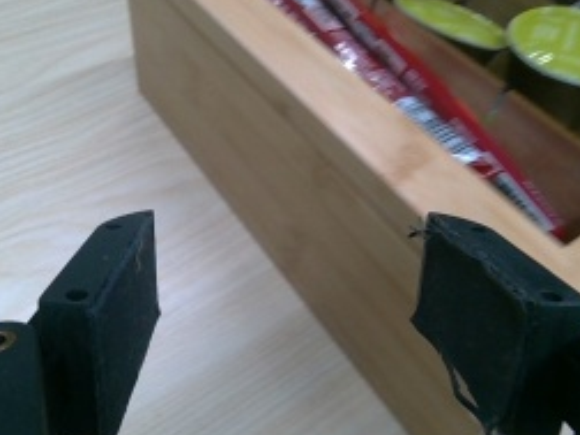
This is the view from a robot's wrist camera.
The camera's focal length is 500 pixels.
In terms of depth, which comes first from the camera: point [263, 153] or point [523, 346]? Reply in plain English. Point [523, 346] is in front.
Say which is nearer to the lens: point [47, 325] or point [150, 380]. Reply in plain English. That's point [47, 325].
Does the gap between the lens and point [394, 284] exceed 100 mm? Yes
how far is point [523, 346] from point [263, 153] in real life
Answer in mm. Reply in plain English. Best guess: 125 mm.
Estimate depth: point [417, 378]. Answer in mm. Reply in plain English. Somewhere near 160 mm.
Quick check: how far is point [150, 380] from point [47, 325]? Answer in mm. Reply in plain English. 120 mm or so.
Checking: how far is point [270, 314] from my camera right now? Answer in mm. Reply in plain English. It's 201 mm away.
